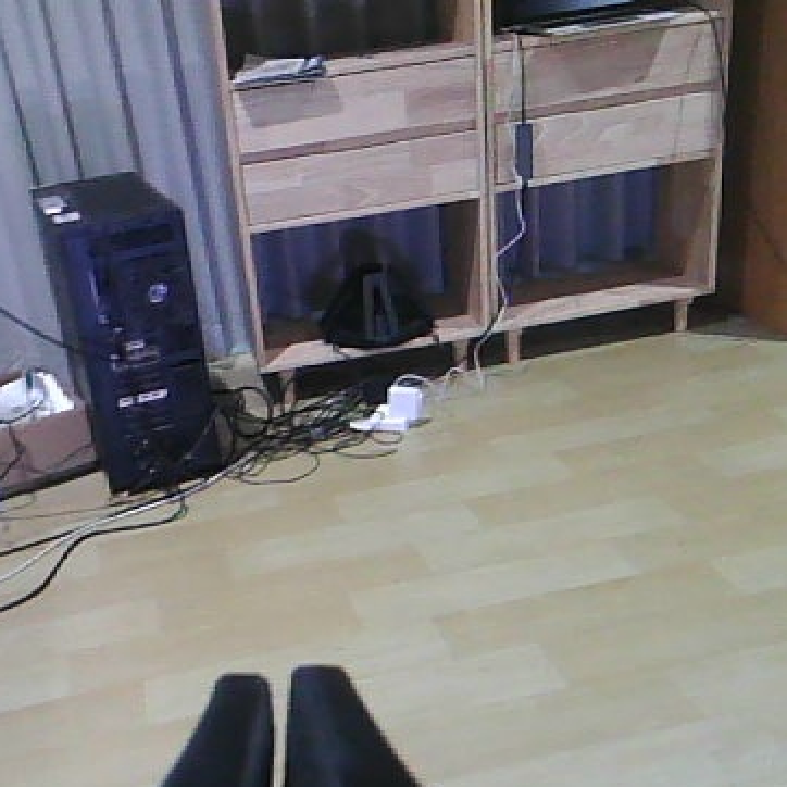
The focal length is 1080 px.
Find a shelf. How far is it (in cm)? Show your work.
Pixel: (359, 183)
Opposite edges: (237, 191), (720, 168)
Apparent size = √((720 − 237)² + (191 − 168)²) = 484 px
Real size ≈ 117.4 cm
Depth = focal length × real size ÷ apparent size = 1080 × 117.4 ÷ 484 = 262.0 cm
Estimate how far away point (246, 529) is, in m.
2.118
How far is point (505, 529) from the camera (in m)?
1.994
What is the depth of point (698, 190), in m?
2.688
